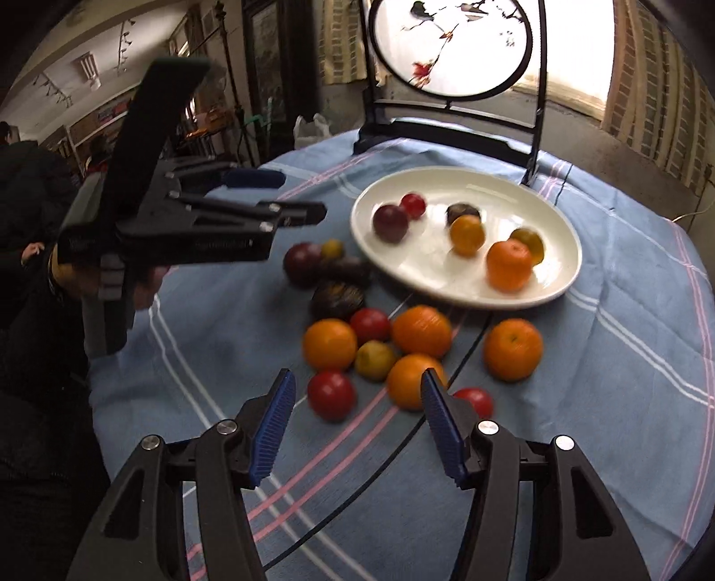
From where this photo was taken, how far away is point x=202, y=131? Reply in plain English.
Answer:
It's about 221.0 centimetres away.
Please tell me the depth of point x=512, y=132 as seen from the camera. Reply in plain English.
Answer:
Its depth is about 82.4 centimetres.
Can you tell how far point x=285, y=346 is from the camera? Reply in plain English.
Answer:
Around 21.4 centimetres.
